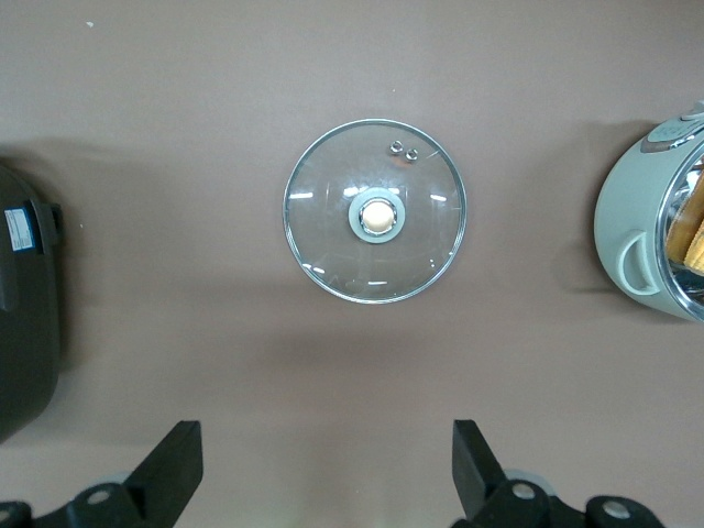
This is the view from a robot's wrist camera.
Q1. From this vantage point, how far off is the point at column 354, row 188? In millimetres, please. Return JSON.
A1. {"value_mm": 555}

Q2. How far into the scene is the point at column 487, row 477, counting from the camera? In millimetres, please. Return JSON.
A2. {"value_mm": 114}

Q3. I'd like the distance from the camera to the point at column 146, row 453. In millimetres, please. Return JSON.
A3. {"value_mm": 621}

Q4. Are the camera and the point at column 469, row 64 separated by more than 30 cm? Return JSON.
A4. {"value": true}

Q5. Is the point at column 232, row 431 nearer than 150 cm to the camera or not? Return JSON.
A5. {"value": true}

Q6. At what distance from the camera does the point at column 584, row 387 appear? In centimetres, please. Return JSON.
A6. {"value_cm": 61.8}

